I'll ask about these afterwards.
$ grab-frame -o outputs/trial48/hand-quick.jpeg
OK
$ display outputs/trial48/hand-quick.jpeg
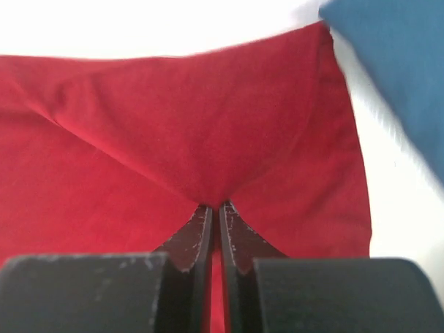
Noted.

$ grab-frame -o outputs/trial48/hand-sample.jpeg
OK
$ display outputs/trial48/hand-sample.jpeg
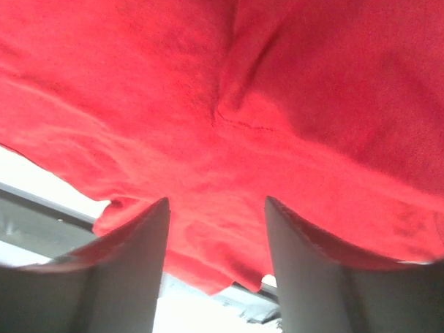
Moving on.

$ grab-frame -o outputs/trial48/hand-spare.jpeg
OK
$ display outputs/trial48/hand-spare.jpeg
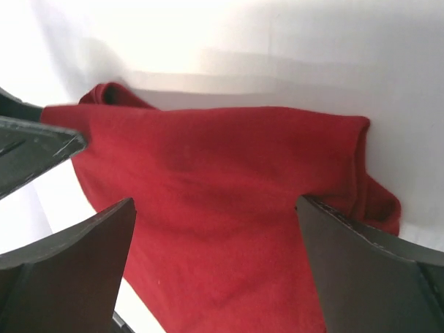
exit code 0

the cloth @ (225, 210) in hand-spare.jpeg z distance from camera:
0.174 m
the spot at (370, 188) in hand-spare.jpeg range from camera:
0.124 m
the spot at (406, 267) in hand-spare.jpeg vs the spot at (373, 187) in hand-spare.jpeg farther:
The spot at (373, 187) in hand-spare.jpeg
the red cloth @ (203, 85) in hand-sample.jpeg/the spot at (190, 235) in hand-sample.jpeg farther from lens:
The spot at (190, 235) in hand-sample.jpeg
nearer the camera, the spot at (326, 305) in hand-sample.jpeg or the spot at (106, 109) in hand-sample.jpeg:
The spot at (326, 305) in hand-sample.jpeg
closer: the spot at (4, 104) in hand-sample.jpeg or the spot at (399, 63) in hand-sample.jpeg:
The spot at (399, 63) in hand-sample.jpeg
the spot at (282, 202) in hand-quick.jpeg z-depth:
0.225 m
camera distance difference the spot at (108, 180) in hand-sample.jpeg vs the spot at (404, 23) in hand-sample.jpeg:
0.126 m
